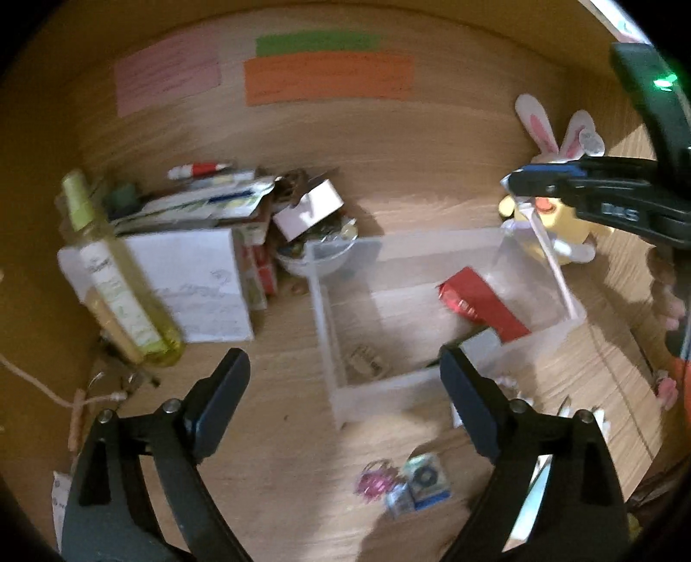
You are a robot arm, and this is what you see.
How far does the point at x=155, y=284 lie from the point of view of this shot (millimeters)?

207mm

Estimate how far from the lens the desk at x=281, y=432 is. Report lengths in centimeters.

19.4cm

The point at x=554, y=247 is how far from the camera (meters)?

0.281m

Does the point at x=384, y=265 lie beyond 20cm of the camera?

yep

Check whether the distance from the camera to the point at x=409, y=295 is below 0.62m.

yep

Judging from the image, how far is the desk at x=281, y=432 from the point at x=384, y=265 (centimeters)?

20.3cm

